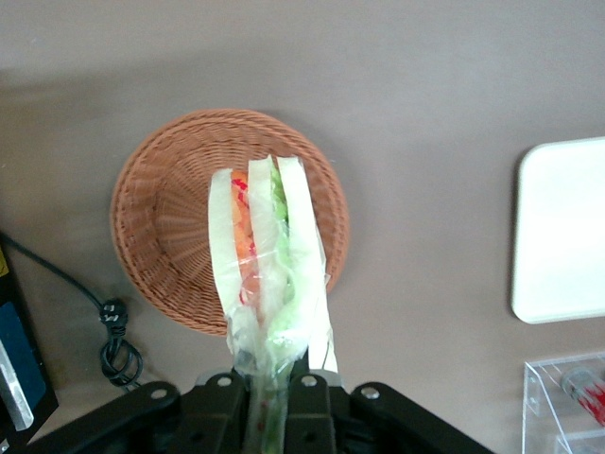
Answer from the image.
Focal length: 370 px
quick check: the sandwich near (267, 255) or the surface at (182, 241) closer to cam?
the sandwich near (267, 255)
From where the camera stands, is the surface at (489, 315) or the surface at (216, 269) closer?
Pretty sure it's the surface at (216, 269).
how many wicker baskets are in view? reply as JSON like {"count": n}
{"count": 1}
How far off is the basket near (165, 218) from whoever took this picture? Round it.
I'd estimate 49 centimeters.
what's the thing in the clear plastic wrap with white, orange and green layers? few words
a wrapped sandwich
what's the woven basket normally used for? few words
holding or serving items such as food
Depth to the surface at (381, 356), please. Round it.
Around 58 centimeters.
